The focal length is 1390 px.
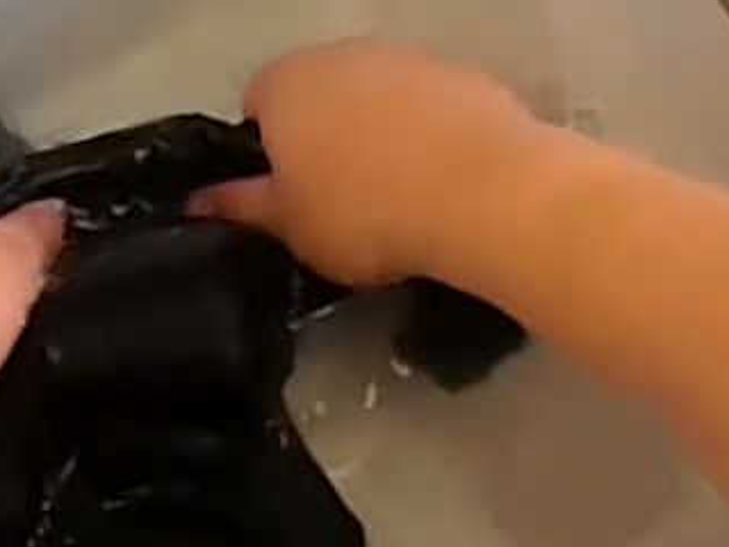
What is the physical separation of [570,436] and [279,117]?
13.2 cm

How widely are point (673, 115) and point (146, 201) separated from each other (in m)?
0.176

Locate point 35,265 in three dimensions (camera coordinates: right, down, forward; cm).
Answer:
(-9.9, -0.3, 41.4)

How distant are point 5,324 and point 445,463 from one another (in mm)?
142

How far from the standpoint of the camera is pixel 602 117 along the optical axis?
0.473m

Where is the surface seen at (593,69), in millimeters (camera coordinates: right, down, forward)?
(77, -70, 475)

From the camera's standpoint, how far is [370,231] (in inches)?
15.61

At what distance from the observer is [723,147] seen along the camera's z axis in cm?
44.2

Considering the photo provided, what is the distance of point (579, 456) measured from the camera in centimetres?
43.2

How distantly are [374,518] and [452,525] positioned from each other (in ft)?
0.078

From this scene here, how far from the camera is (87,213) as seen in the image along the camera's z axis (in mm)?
458

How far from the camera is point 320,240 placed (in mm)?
416

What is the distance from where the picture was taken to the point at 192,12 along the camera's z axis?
1.777 ft

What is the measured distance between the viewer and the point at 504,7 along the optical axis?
49.8 cm

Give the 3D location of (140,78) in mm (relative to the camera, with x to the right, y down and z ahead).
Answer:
(-89, -77, 543)

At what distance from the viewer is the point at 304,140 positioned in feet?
1.315
